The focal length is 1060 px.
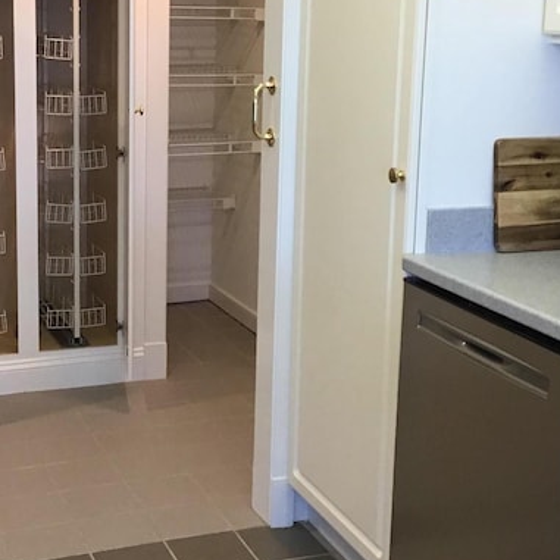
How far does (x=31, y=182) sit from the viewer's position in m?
3.77

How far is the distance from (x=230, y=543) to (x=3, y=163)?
174cm

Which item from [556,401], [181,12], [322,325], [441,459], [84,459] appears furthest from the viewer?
[181,12]

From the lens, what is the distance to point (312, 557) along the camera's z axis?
9.28 ft

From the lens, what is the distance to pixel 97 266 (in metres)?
4.12

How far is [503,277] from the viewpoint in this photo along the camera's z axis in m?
2.13

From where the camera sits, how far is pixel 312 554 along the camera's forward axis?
2.84m

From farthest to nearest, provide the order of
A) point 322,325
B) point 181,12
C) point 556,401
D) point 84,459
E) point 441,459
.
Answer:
point 181,12 > point 84,459 > point 322,325 > point 441,459 > point 556,401

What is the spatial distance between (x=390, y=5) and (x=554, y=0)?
13.6 inches

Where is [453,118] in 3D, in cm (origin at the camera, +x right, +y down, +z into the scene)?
(37, -35, 228)

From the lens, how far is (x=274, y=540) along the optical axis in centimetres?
292

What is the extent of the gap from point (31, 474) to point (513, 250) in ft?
5.58

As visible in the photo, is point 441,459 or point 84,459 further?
point 84,459

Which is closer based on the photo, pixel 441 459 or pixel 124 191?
pixel 441 459

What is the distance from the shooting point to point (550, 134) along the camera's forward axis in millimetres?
2391

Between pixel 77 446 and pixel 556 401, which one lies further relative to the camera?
pixel 77 446

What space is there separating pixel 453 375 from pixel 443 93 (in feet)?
1.96

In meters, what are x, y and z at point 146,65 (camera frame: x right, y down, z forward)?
(-0.49, -0.79, 3.87)

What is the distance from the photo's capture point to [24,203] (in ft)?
12.4

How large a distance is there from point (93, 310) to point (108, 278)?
0.15m

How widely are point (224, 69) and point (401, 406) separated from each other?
304 centimetres

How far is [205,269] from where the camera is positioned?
5.37 m

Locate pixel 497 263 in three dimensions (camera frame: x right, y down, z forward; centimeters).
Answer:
(45, -3, 225)
